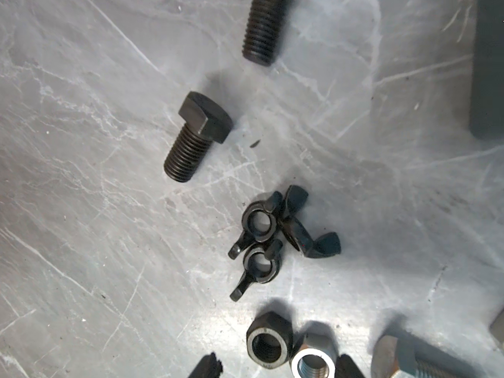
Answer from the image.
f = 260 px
(1) To check whether a tray fits between them, you run a ruler from the screws at 199,137 toward the nuts at 313,366. Which way in the picture does it point, right or left? Format: JSON
Solution: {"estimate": "right"}
(2) To have a horizontal scan of the image reach the screws at 199,137 only after the nuts at 313,366, should it begin at the left or right edge? Format: JSON
Solution: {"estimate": "right"}
